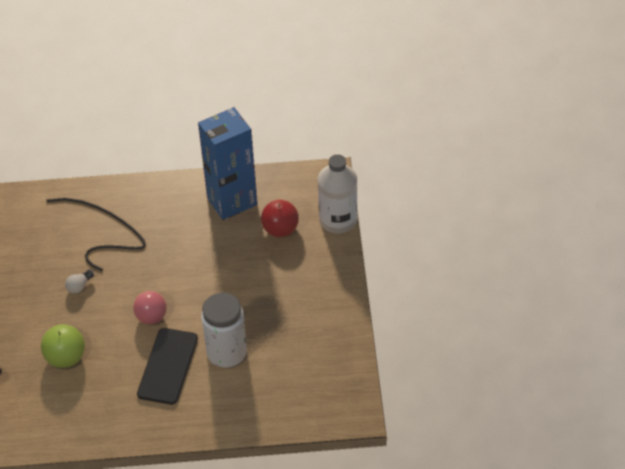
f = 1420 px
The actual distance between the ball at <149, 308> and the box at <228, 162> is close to 0.3 metres.
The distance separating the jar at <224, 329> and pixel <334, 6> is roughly 1.8 metres.
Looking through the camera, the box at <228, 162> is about 2.5 metres away.
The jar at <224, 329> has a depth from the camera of 2.3 metres.
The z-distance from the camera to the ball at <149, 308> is 2.4 metres.
